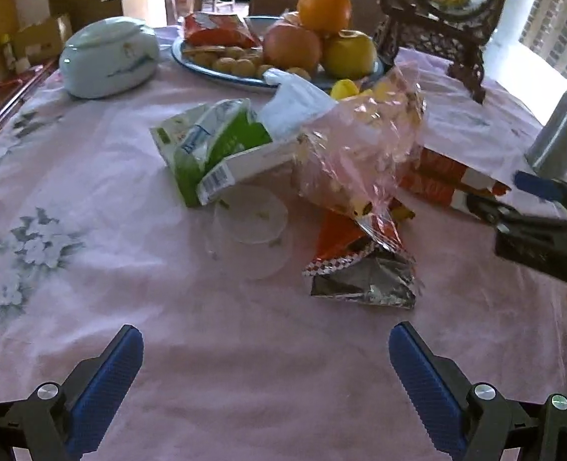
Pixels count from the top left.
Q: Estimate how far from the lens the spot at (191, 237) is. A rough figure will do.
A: Its depth is about 20cm.
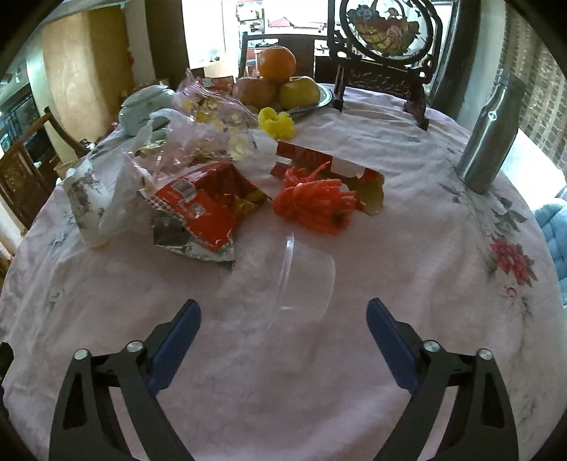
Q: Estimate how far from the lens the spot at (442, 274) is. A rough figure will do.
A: Its depth is about 16cm.
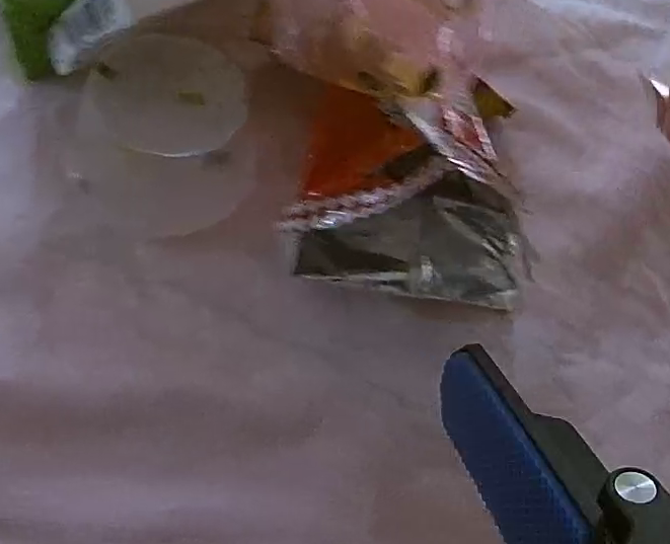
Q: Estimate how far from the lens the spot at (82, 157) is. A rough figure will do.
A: Its depth is about 17cm.
